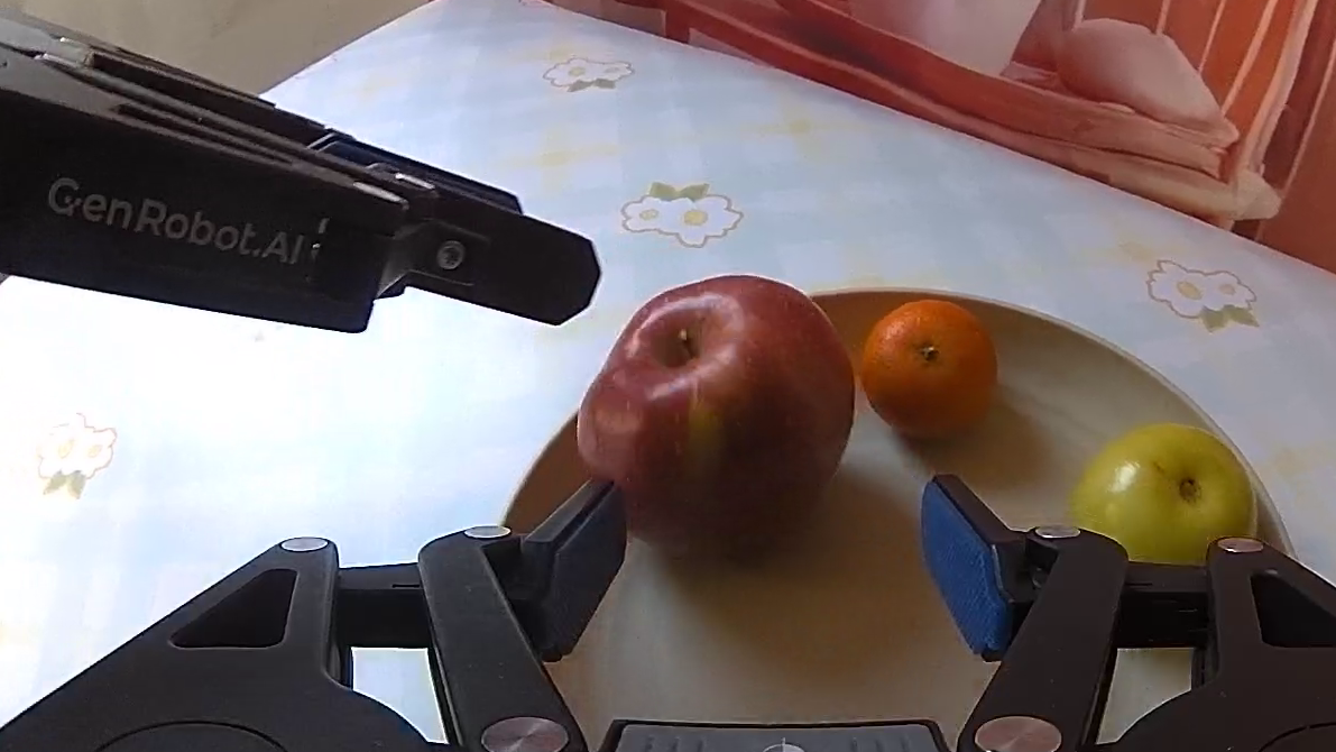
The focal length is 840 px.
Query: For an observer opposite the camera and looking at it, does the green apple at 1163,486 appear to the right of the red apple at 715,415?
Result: No
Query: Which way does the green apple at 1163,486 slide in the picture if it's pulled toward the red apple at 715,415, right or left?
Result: Left
